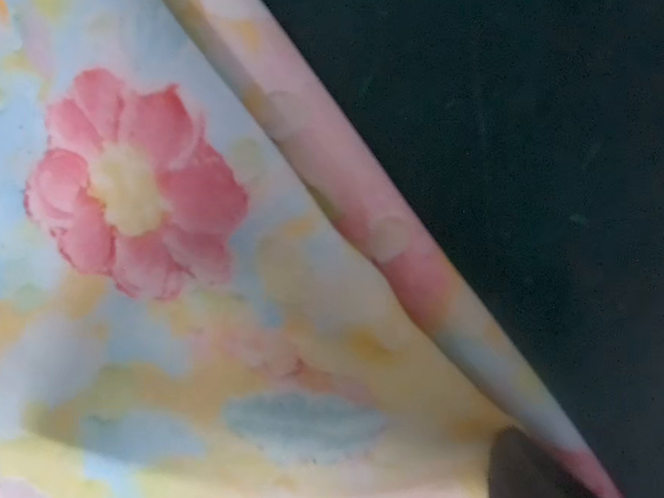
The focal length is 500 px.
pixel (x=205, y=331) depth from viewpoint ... 10.9 cm
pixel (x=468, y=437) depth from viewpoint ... 10.8 cm
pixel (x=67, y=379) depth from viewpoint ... 11.0 cm
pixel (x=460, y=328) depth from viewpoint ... 10.6 cm
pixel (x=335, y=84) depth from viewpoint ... 10.0 cm
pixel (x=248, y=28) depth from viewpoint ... 9.3 cm
